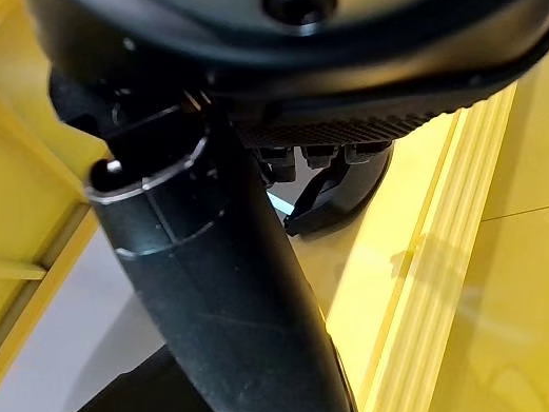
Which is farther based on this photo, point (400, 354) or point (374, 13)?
point (400, 354)

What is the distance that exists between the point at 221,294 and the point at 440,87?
5.0 centimetres

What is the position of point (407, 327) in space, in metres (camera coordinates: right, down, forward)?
(0.100, 0.091, 0.234)

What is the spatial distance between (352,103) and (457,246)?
0.253 m

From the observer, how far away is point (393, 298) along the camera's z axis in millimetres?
256

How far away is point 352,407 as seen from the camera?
0.077 metres

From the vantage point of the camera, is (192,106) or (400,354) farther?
(400,354)

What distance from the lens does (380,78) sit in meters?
0.049

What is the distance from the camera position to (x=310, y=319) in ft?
0.214

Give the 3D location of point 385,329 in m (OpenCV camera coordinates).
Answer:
(0.088, 0.098, 0.249)

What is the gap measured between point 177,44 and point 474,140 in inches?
12.42

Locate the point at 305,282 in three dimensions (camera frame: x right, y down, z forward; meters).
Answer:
(0.007, 0.016, 0.068)

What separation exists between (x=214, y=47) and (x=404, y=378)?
0.829 ft

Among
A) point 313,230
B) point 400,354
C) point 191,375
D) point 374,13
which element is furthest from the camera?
point 313,230

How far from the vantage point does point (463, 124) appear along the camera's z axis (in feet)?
0.970

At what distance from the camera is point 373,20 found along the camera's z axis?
4.3 cm

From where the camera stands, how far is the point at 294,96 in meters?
0.052

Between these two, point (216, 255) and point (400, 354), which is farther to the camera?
point (400, 354)

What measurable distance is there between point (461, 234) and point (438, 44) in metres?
0.258

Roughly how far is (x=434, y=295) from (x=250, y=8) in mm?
257

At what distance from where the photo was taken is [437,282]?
9.73 inches

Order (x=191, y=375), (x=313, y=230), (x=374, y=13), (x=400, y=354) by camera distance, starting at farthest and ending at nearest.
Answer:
(x=313, y=230), (x=400, y=354), (x=191, y=375), (x=374, y=13)

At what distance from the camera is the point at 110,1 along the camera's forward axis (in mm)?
41
